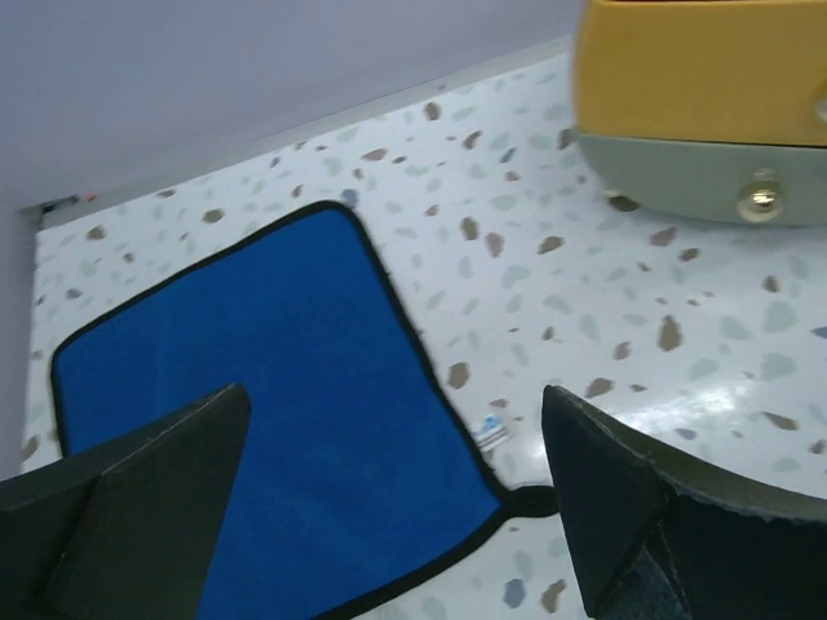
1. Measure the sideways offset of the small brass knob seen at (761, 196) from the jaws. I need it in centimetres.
20.0 centimetres right, approximately.
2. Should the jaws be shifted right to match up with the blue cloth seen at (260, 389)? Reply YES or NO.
NO
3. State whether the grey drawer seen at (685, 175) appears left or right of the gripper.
Right, that's it.
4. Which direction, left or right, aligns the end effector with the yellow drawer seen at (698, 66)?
The yellow drawer seen at (698, 66)? right.
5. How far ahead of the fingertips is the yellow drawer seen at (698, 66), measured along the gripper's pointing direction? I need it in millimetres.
Roughly 149 millimetres ahead of the tips.
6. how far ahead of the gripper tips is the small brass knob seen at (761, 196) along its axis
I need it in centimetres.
Around 15.3 centimetres to go.
